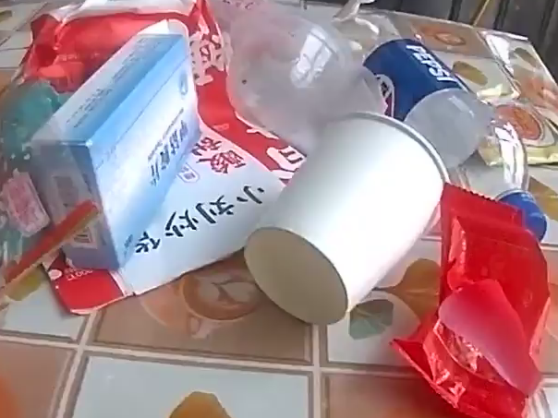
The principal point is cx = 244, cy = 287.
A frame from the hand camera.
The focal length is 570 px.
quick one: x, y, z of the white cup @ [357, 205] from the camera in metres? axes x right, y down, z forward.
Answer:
(0.044, -0.034, 0.223)
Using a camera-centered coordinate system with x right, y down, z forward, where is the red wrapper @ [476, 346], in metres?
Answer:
(0.093, 0.023, 0.219)
